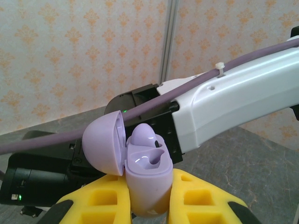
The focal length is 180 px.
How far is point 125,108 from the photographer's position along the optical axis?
170mm

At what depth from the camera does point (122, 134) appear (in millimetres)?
93

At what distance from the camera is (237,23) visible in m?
0.708

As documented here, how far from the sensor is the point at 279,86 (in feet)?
0.540

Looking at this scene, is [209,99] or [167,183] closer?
[167,183]

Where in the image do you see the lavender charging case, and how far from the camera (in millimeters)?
(150, 174), 69 millimeters

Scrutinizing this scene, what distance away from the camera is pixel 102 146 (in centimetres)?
6.9

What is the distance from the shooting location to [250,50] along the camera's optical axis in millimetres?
701

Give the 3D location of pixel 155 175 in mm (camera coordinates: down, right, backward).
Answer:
(24, 3, -68)

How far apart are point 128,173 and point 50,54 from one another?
65.3 cm

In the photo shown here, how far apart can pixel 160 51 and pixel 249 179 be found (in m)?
0.713

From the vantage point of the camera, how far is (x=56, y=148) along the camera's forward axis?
16.5cm

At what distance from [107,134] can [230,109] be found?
130 mm

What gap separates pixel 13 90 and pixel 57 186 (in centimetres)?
54.1

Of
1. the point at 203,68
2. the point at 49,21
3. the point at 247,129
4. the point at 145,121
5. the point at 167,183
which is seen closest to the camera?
the point at 167,183

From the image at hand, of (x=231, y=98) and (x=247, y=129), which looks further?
(x=247, y=129)

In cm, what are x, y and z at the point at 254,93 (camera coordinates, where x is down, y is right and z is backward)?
(-1.7, 9.6, -16.3)

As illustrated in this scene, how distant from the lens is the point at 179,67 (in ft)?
3.136
